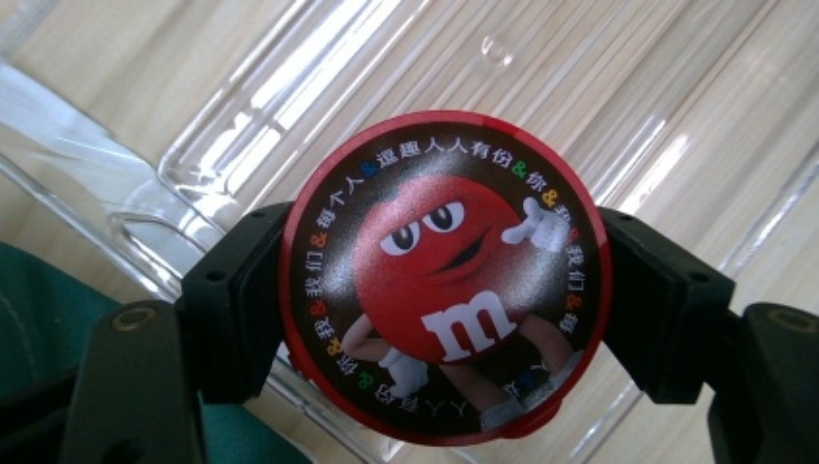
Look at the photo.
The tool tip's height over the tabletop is 6.1 cm.
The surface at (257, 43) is 0.0 cm above the tabletop.
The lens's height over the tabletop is 17.2 cm.
